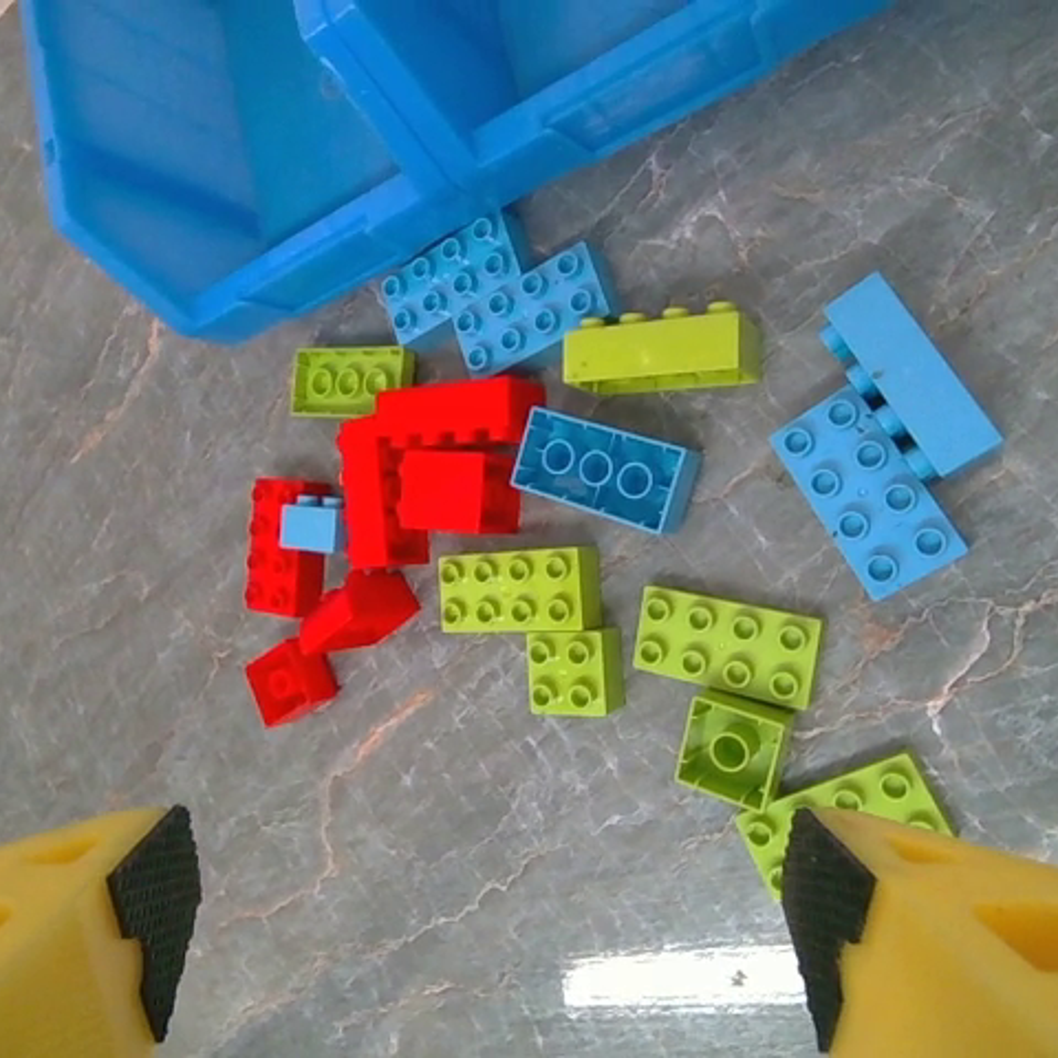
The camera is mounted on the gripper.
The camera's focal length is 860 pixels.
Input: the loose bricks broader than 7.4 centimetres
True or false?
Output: False
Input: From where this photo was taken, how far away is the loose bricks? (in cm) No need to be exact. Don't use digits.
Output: Thirty-four centimetres
